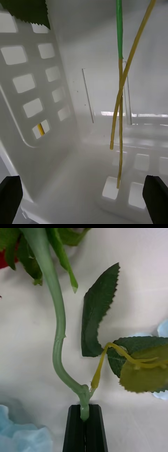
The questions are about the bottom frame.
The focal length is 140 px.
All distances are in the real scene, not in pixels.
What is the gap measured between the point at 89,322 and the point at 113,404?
0.06m

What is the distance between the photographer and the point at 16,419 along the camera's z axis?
113 millimetres

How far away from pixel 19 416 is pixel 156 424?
0.11m

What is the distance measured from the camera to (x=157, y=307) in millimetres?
82

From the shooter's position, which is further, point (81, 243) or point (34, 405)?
point (34, 405)

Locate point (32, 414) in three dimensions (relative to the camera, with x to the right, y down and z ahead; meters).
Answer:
(-0.040, 0.060, 0.110)

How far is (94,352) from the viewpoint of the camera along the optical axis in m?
0.09

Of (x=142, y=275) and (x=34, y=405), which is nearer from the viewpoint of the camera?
(x=142, y=275)

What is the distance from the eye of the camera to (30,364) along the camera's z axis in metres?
0.10

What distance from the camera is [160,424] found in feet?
0.32

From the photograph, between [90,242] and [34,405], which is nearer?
[90,242]

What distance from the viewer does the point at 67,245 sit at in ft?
0.26

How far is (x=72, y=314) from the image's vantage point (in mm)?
88

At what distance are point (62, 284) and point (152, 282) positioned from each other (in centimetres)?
5.4

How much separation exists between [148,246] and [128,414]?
11.0 cm

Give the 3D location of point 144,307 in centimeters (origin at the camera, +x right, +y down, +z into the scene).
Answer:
(3.8, -2.0, 8.3)

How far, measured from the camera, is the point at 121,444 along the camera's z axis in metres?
0.11

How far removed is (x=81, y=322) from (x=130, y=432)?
9.1cm

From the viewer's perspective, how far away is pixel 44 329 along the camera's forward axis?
93mm

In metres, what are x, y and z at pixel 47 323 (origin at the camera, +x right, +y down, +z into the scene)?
(-0.023, -0.011, 0.092)

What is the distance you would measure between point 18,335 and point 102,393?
0.237 ft
